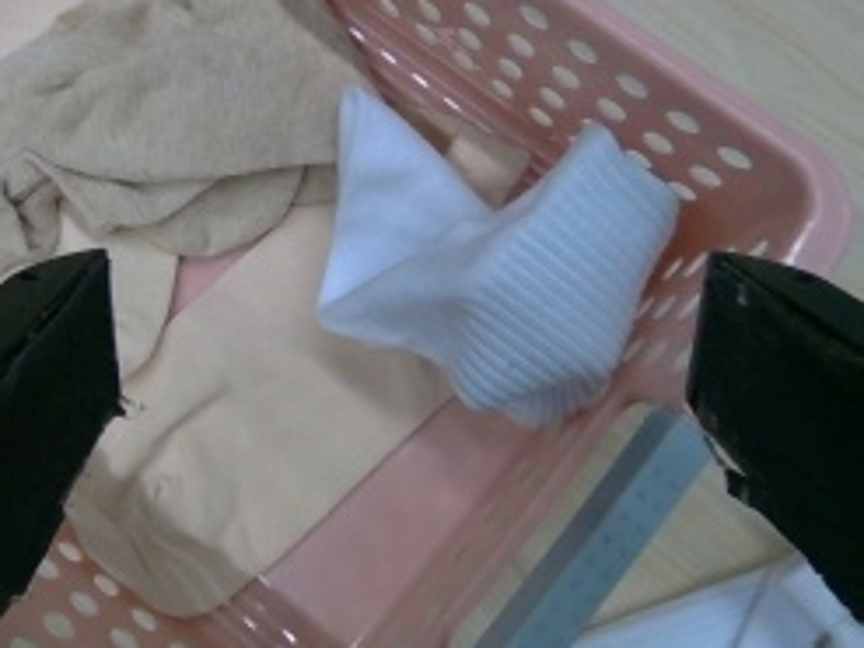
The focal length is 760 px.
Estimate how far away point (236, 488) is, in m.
0.243
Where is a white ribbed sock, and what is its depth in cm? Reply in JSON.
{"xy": [501, 288], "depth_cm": 18.0}
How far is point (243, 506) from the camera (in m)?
0.242
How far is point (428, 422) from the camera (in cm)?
24.5
